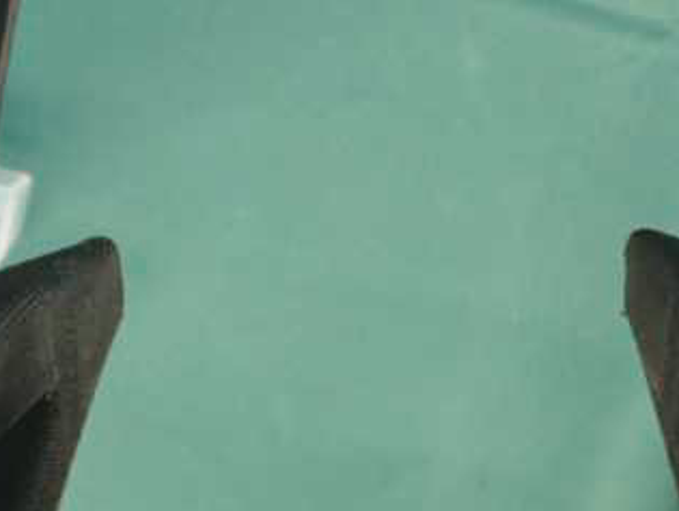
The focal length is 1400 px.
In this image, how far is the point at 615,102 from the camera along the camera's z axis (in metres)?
0.38

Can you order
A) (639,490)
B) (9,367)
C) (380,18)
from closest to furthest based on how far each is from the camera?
(9,367)
(380,18)
(639,490)

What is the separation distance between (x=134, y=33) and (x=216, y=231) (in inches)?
2.39

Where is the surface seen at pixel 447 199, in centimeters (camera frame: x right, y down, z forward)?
(3.0, -1.6, 39.3)

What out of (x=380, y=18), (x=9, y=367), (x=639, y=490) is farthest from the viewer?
(x=639, y=490)

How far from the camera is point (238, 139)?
15.45 inches

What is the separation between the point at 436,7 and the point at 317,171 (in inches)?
2.24

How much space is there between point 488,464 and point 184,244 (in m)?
0.11

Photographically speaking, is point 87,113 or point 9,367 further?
point 87,113

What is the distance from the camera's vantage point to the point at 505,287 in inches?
15.78

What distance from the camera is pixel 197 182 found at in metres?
0.40

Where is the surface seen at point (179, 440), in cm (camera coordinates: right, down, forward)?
(-4.8, 5.6, 42.6)

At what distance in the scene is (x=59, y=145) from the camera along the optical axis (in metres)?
0.40

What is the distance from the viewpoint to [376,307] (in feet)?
1.33

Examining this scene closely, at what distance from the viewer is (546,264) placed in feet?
1.30

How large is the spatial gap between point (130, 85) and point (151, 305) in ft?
0.21

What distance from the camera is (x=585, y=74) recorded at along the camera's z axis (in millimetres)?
378

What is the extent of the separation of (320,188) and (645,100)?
0.306 feet

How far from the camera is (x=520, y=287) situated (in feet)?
1.31

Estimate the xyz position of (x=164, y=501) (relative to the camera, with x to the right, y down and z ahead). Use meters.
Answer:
(-0.054, 0.075, 0.434)

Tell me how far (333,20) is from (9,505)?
0.27 metres

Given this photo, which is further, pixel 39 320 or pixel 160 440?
pixel 160 440

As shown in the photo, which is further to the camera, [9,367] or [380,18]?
[380,18]
